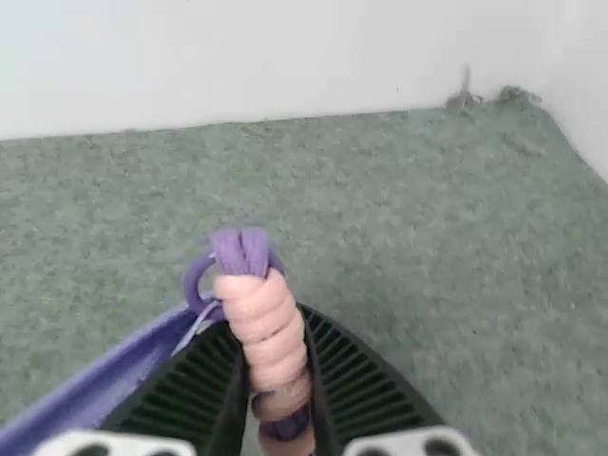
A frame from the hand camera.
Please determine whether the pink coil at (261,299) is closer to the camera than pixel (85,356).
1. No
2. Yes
2
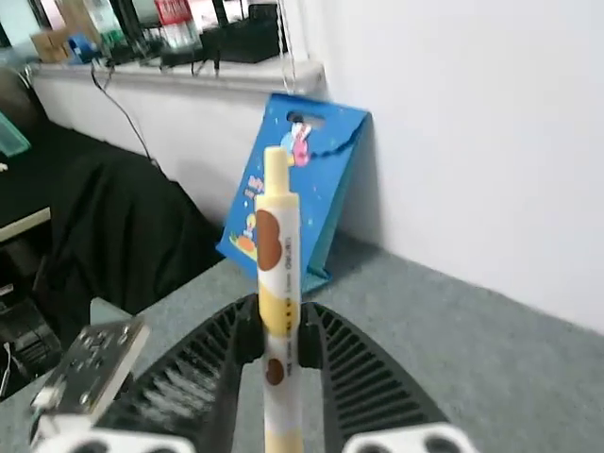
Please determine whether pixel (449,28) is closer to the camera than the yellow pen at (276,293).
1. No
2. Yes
1
